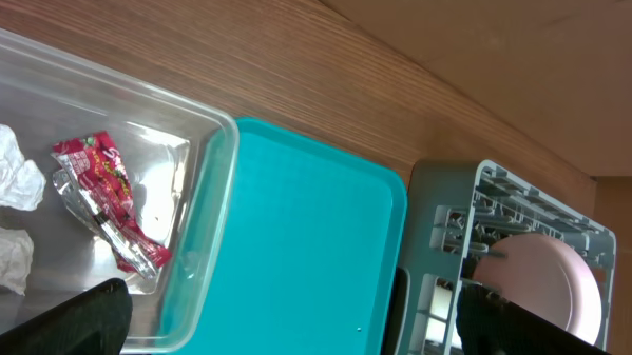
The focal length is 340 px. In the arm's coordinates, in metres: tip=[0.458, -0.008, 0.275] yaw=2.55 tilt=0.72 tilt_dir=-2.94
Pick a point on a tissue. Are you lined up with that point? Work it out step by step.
Tissue: pixel (0, 180)
Where the gripper would land if lowered straight down: (144, 217)
Offset right in the image ≈ -0.108 m
Offset up in the image ≈ 0.035 m
Image right, in the arm's axes = (cos(yaw), sin(yaw)) = (cos(2.55), sin(2.55)) = (-0.830, 0.558)
Image up, in the arm's axes = (-sin(yaw), cos(yaw)) = (-0.558, -0.830)
Move = offset right × image right + offset up × image up = -0.108 × (-0.830, 0.558) + 0.035 × (-0.558, -0.830) = (0.070, -0.089) m
Goal = tip + move = (0.458, -0.008) + (0.070, -0.089) = (0.528, -0.097) m
Length of the move = √(0.070² + (-0.089)²) = 0.113 m
Lined up (within 0.02 m)? 0.113 ≥ 0.02, so no
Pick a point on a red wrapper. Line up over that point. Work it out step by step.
Red wrapper: pixel (94, 156)
Where the gripper would land if lowered straight down: (144, 217)
Offset right in the image ≈ -0.045 m
Offset up in the image ≈ 0.056 m
Image right, in the arm's axes = (cos(yaw), sin(yaw)) = (cos(2.55), sin(2.55)) = (-0.830, 0.558)
Image up, in the arm's axes = (-sin(yaw), cos(yaw)) = (-0.558, -0.830)
Move = offset right × image right + offset up × image up = -0.045 × (-0.830, 0.558) + 0.056 × (-0.558, -0.830) = (0.006, -0.072) m
Goal = tip + move = (0.458, -0.008) + (0.006, -0.072) = (0.464, -0.080) m
Length of the move = √(0.006² + (-0.072)²) = 0.072 m
Lined up to begin with (within 0.02 m)? 0.072 ≥ 0.02, so no
